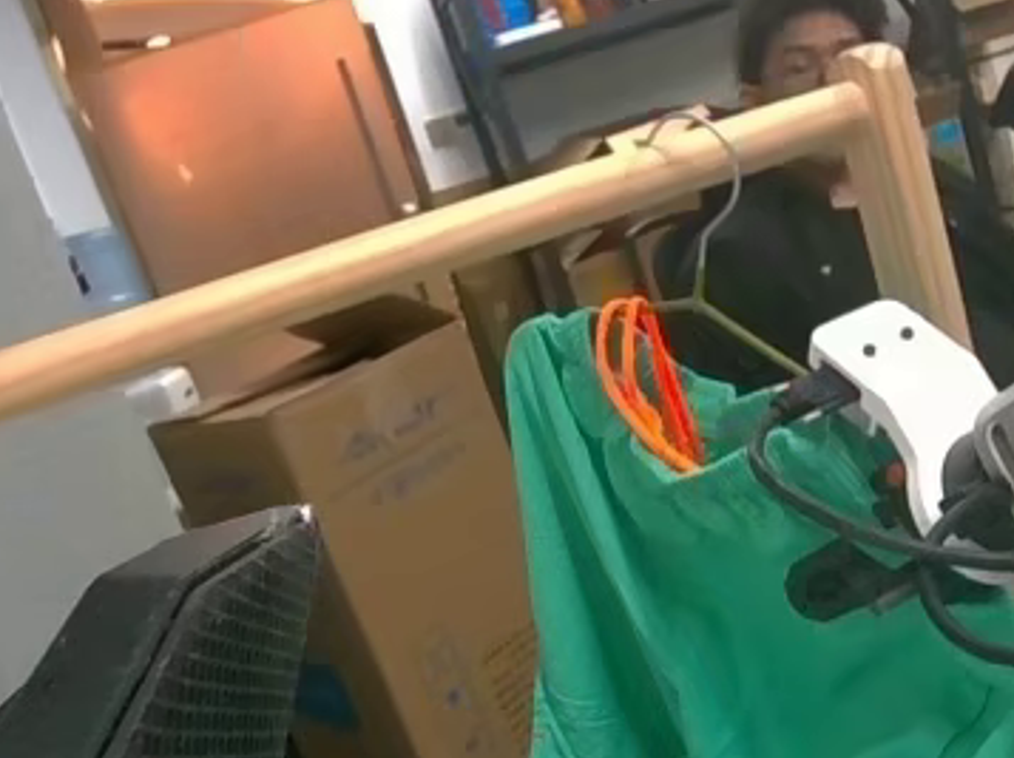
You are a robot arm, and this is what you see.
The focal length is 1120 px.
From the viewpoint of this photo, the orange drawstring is 492mm away.
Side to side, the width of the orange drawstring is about 32mm.
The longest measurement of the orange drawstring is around 82mm.
